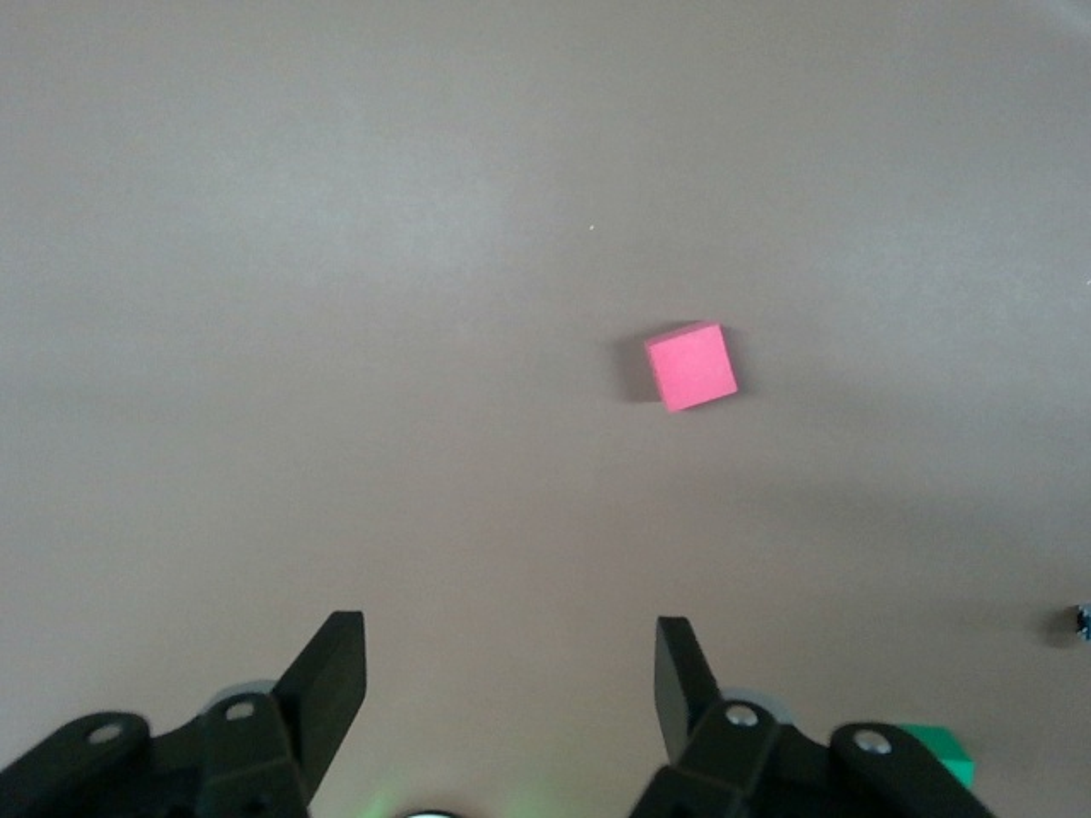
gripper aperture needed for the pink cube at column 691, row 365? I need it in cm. About 6.0 centimetres, judging by the image.
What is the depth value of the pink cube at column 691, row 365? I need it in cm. Maybe 54.6 centimetres.
